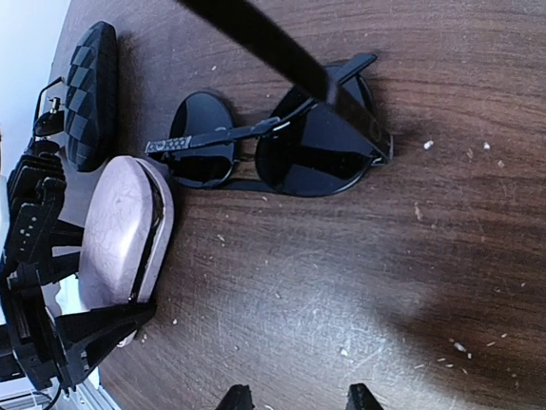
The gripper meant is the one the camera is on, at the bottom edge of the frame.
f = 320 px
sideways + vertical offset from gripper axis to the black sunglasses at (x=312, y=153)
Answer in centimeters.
right by 0.6cm, up by 6.2cm
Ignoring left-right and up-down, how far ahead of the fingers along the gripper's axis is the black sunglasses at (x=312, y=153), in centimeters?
6.8cm
